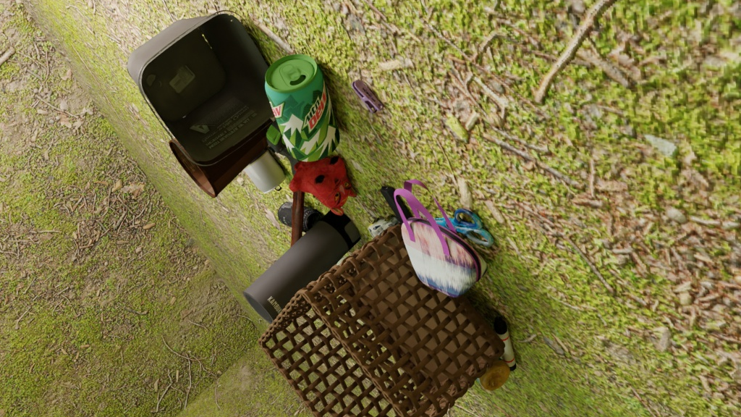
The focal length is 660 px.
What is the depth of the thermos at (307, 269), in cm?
125.2
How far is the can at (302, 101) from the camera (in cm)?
95.3
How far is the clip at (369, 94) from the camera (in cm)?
85.2
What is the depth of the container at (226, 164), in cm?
123.2
